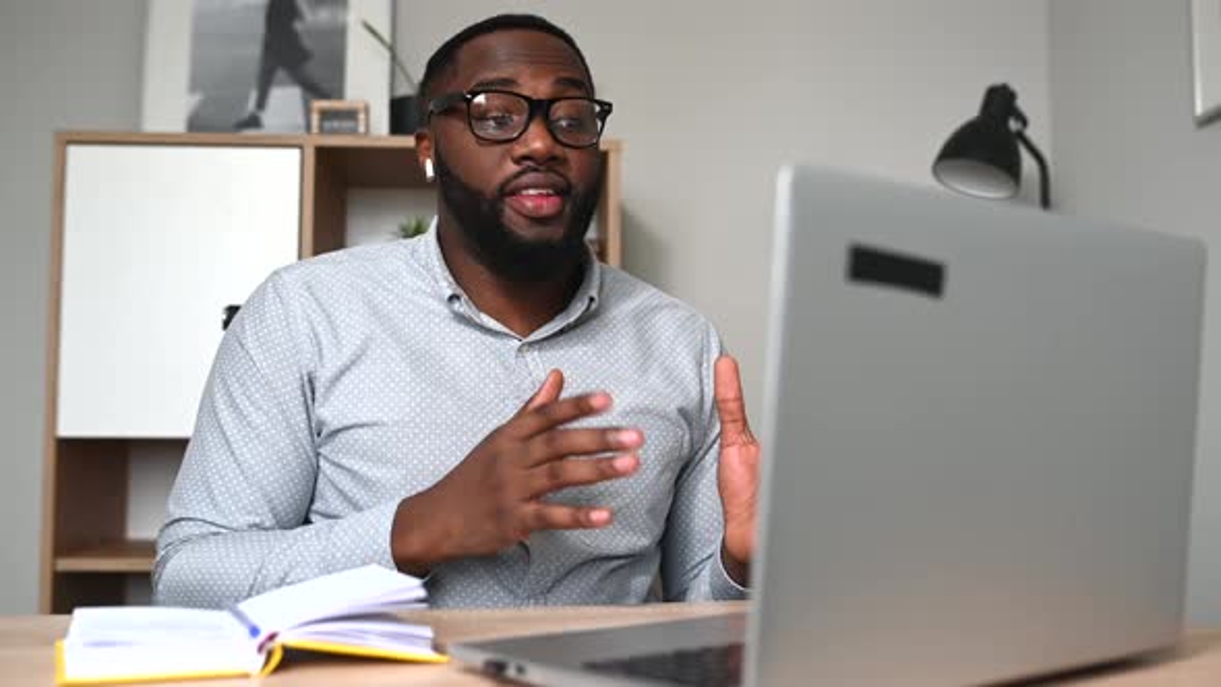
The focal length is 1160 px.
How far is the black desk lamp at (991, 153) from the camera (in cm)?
231.5
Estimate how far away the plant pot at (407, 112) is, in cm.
252.3
